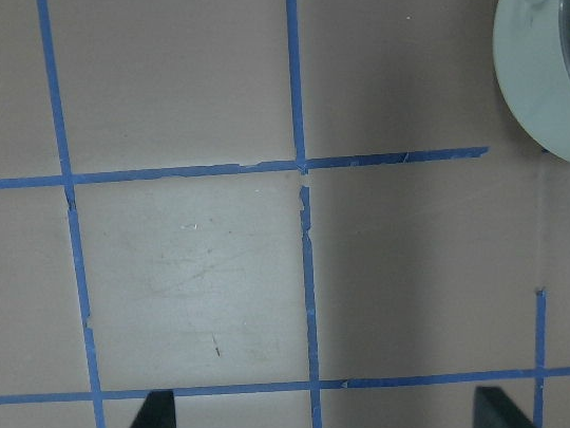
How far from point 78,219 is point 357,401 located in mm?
360

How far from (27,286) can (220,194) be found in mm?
233

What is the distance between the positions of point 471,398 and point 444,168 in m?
0.26

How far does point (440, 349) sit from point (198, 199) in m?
0.30

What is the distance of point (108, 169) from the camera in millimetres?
503

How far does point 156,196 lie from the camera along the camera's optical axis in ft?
1.66

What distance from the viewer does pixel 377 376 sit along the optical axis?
0.53 meters

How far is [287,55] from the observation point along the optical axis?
0.48 meters

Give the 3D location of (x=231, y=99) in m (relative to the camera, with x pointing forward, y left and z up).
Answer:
(0.490, 0.053, 0.114)

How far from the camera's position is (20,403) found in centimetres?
54.7

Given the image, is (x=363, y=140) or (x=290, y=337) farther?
(x=290, y=337)

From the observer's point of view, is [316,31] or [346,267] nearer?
[316,31]

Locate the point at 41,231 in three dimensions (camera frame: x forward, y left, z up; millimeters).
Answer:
(515, 257, -19)

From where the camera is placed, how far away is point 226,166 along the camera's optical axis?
50.0 cm

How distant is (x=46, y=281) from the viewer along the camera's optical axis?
20.61 inches

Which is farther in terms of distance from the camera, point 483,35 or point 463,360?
point 463,360

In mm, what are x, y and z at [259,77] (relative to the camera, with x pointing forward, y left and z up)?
(485, 26, 135)

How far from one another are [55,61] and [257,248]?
275 mm

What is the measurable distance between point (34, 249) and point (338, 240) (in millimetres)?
323

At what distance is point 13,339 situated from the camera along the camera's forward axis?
0.54m

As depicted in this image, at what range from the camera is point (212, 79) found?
48.7 centimetres
